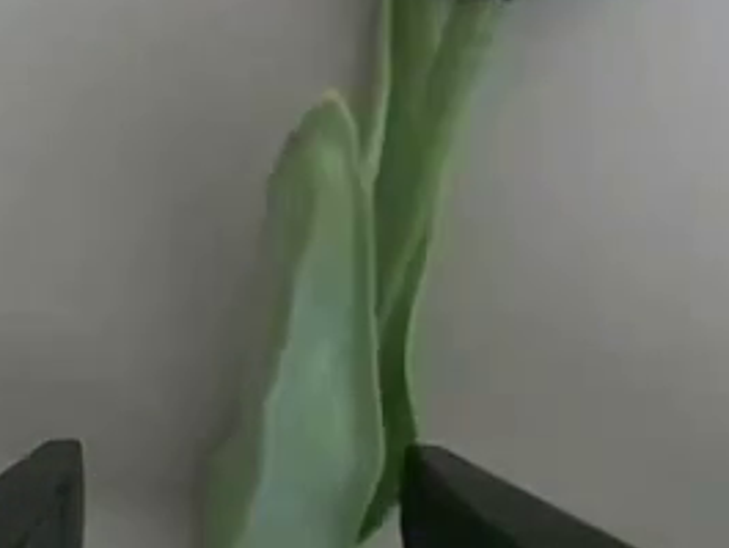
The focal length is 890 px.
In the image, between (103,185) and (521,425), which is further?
(521,425)

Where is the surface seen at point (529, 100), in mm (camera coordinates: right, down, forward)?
(17, -19, 105)

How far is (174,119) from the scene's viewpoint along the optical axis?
3.83 inches

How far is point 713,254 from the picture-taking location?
0.380ft

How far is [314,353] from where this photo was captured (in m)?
0.096

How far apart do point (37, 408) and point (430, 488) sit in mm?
48

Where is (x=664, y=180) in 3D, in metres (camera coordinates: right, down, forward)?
(0.033, -0.010, 0.111)

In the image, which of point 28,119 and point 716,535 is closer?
point 28,119

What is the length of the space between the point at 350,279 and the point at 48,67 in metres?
0.040

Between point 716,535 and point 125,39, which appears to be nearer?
point 125,39

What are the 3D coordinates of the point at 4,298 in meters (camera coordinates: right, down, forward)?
(-0.043, 0.003, 0.099)

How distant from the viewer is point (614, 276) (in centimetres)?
11.4

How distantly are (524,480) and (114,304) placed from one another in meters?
0.058

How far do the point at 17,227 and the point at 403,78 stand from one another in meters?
0.046

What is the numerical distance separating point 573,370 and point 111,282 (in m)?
0.058

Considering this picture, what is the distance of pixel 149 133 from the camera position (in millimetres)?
97

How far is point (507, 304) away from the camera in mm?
113

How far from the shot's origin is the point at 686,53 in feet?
0.351

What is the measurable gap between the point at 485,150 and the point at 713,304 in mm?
35

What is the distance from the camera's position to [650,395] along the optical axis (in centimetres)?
12.1

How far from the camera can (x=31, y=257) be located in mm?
99
